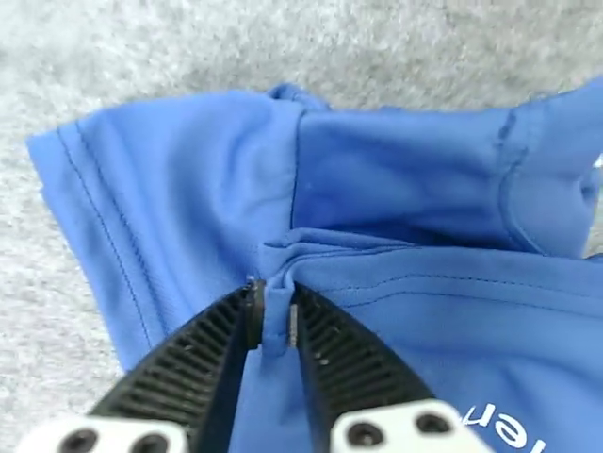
viewer distance to the spot at <202, 160> (millimeters): 126
depth of the blue shirt at <406, 179> (millimeters): 129
the spot at <566, 142> distance from lens (millimeters): 122
depth at the spot at <109, 127> (millimeters): 129
